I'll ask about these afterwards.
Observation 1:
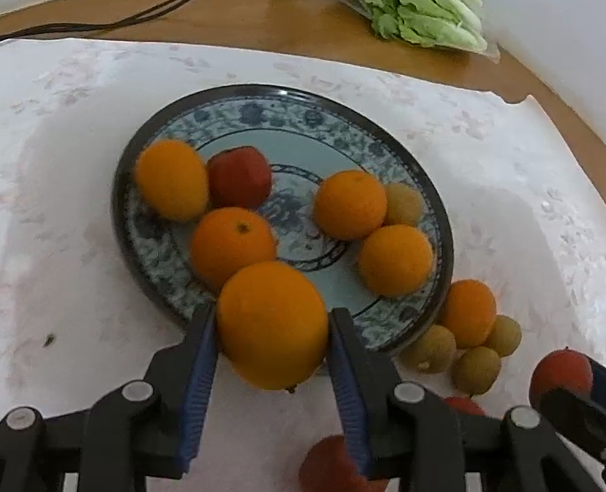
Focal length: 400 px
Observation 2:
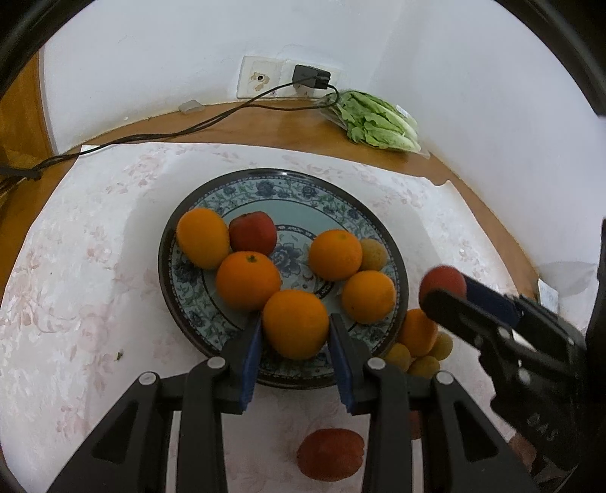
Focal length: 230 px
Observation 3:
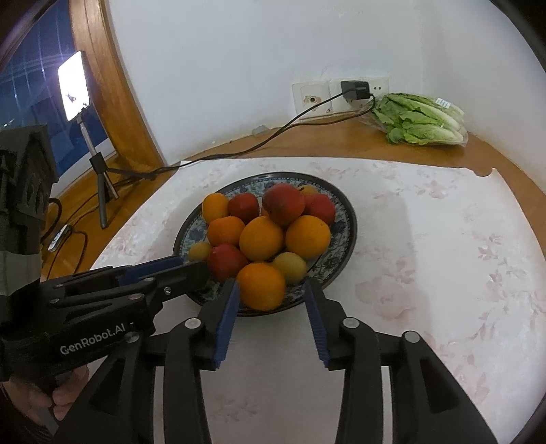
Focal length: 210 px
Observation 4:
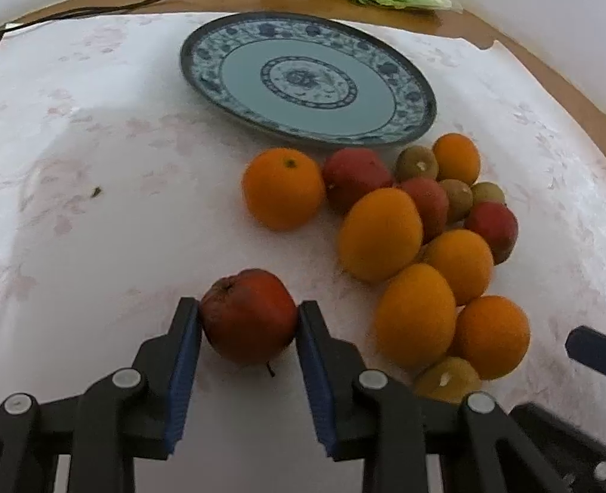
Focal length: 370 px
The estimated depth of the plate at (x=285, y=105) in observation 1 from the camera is 0.238 m.
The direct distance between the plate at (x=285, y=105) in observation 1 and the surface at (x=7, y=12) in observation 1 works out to 0.298 m.
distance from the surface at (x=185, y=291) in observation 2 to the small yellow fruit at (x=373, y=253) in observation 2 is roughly 0.124 m
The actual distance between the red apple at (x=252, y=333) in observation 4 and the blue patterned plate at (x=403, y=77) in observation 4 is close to 0.233 m.
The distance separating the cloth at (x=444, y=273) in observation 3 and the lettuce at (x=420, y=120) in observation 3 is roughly 0.294 m.
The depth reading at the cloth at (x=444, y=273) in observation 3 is 0.131 m.
